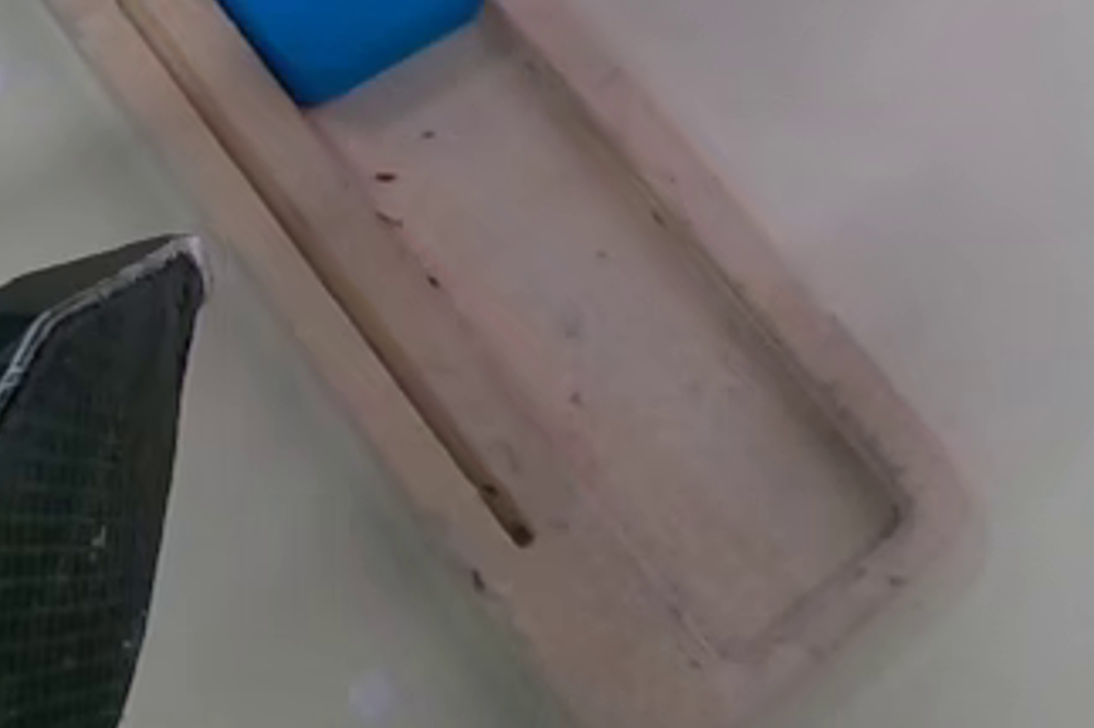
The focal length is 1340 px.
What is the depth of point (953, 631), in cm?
16.3
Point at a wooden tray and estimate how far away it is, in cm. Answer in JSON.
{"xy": [655, 452], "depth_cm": 16.9}
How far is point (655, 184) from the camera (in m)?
0.185
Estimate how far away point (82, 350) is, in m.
0.079
